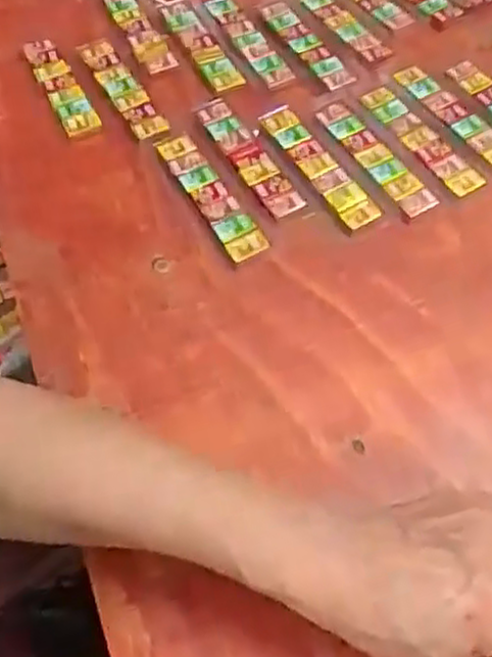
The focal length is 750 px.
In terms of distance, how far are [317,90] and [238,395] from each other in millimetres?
255

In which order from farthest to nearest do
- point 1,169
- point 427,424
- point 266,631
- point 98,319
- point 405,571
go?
1. point 1,169
2. point 98,319
3. point 427,424
4. point 266,631
5. point 405,571

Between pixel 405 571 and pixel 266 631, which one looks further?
pixel 266 631

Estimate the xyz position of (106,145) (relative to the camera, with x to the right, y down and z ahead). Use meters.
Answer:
(-0.102, -0.135, 0.539)

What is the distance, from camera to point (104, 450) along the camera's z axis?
344 millimetres

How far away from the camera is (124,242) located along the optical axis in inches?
19.51

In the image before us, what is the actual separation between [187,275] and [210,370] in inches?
2.68

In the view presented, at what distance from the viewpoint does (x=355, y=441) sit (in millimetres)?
421

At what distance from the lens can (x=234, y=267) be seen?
1.568 ft

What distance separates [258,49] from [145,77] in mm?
94

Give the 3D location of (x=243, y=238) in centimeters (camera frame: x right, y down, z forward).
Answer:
(-0.1, -5.9, 47.8)

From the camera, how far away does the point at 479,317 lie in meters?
0.45

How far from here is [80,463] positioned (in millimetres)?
343

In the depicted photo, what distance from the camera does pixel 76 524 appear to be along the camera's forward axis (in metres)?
0.35

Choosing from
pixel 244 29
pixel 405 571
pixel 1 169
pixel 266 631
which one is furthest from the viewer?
pixel 244 29

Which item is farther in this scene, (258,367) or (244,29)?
(244,29)

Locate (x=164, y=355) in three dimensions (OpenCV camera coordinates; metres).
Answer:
(-0.047, 0.013, 0.451)

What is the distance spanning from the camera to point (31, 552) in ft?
2.36

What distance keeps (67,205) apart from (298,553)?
0.950ft

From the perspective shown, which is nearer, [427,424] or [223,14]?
[427,424]

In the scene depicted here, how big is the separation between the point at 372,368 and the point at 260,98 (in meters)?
0.23

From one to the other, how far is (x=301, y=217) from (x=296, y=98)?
4.50 inches

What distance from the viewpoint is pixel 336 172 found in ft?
1.67
